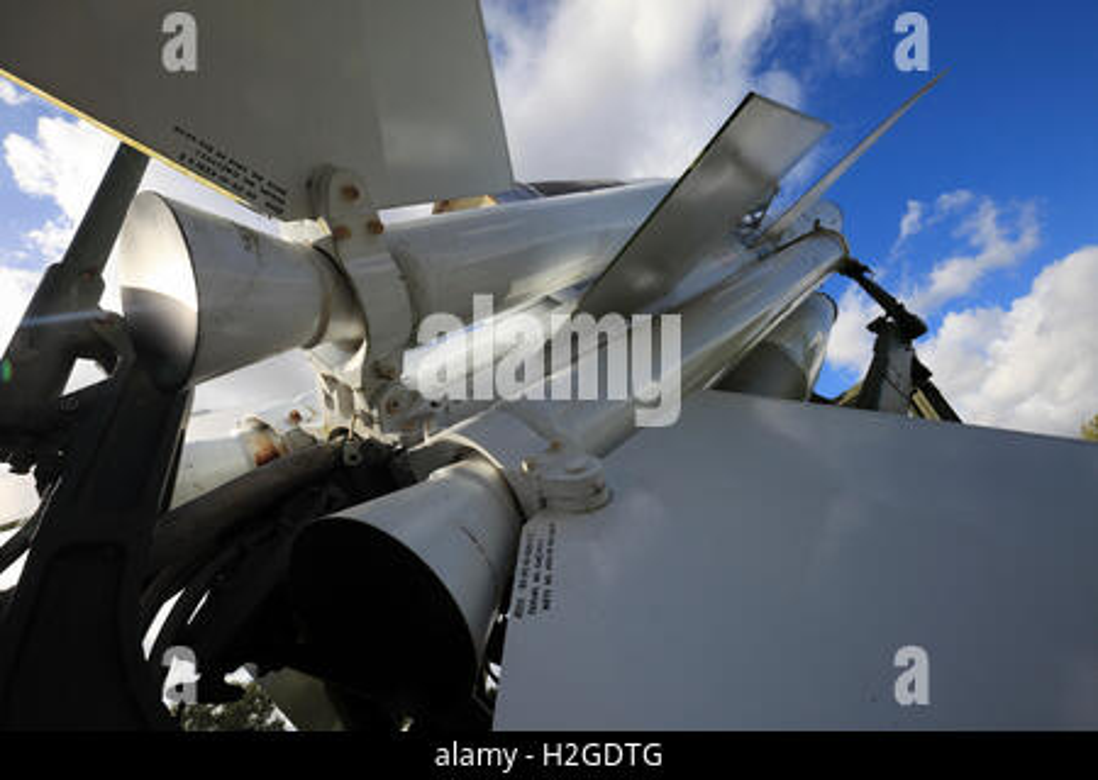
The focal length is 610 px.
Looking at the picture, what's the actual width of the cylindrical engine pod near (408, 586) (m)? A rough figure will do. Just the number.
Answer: 0.4
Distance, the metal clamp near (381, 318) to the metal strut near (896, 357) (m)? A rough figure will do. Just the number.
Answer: 3.0
